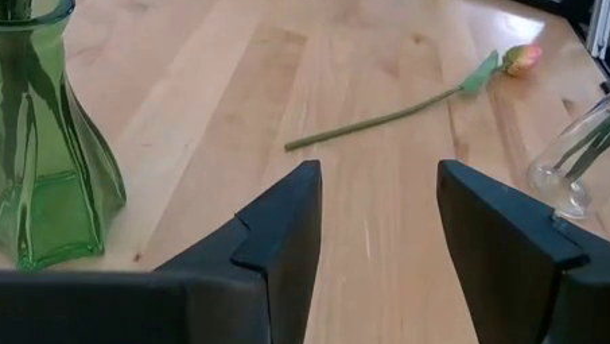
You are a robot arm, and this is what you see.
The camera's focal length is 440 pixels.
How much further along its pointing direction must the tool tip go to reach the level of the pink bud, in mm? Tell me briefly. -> 372 mm along the approach axis.
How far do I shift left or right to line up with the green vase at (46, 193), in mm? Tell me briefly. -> Estimate: 136 mm left.
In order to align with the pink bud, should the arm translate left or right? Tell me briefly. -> The answer is right.
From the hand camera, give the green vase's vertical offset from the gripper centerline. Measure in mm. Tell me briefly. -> Roughly 41 mm down.
